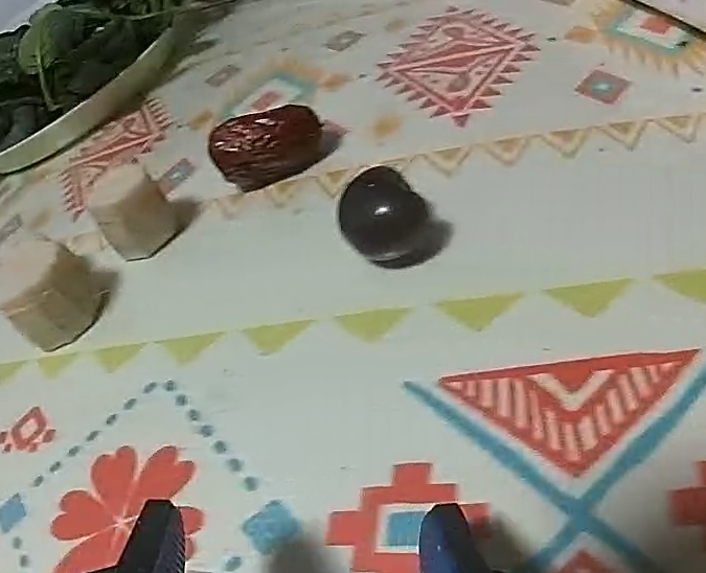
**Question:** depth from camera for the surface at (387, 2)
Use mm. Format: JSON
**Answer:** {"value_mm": 332}

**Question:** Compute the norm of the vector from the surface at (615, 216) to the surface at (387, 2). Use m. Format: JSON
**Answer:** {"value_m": 0.213}

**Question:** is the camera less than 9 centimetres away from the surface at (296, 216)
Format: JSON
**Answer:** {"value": false}

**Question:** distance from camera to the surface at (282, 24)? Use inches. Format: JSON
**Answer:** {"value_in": 14.1}

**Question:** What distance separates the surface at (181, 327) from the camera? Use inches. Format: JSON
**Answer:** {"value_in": 8.2}

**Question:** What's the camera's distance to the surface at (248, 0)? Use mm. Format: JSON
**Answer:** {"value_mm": 414}

